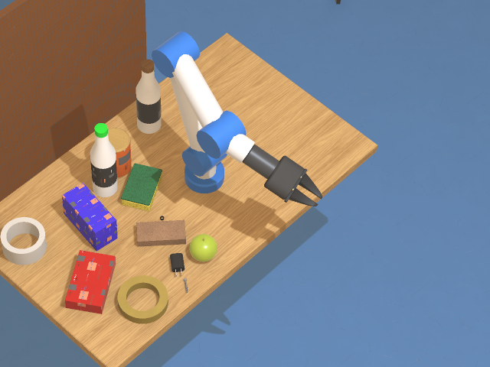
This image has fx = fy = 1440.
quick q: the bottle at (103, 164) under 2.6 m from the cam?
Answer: No
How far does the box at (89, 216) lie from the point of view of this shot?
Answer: 3.34 m
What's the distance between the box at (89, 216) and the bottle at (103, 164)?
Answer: 0.13 m
